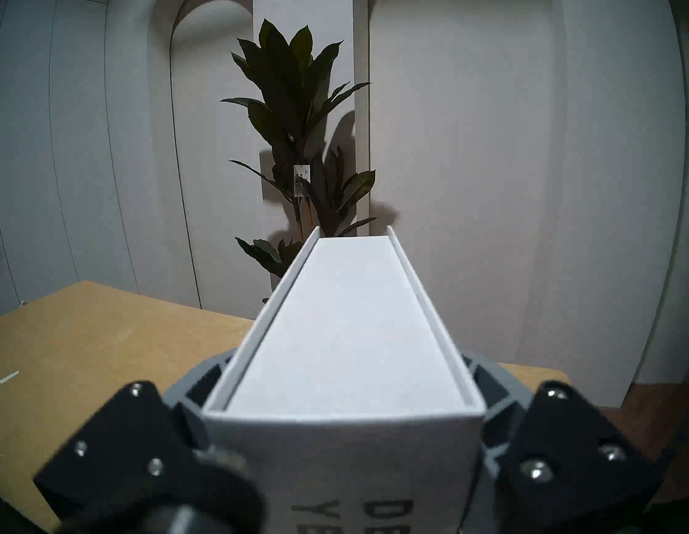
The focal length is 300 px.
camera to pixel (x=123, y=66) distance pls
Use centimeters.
153.8 centimeters.
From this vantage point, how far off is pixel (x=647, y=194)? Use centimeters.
Somewhere near 87.3 centimeters.
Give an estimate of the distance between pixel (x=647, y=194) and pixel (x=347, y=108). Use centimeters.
I get 120.9 centimeters.
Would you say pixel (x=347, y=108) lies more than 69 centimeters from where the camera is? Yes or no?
yes
